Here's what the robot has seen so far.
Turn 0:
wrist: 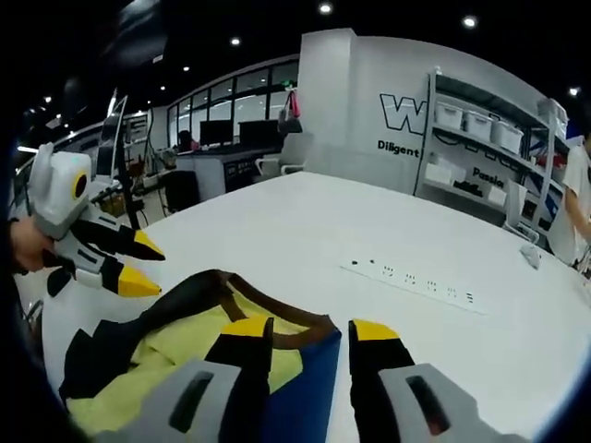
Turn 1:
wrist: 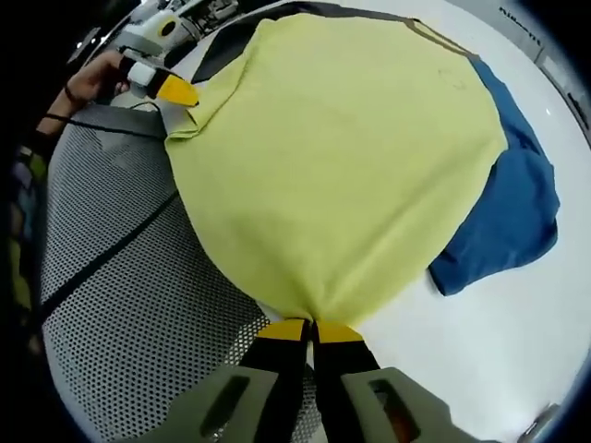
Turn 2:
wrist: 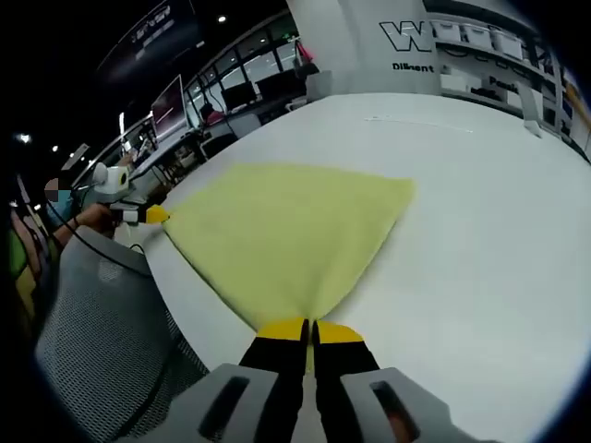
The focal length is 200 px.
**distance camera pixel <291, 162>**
The camera is 0.3 m from pixel <291, 162>.

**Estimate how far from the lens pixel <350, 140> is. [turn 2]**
Pixel <350, 140> sits about 0.4 m away.

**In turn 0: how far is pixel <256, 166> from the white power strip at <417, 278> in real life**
Just about 2.2 m.

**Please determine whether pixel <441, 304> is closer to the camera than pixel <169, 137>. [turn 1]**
yes

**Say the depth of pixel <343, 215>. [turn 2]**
Looks like 0.2 m.

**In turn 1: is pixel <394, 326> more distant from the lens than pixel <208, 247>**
no

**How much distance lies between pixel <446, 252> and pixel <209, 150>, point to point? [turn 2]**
It comes to 2.9 m.

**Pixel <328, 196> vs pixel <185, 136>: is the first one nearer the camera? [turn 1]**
yes

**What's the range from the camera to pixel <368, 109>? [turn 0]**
About 2.0 m.

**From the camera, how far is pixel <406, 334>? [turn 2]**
It's 0.1 m away.

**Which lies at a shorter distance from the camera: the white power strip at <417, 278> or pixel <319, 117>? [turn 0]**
The white power strip at <417, 278> is closer to the camera.

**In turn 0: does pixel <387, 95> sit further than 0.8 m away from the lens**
yes

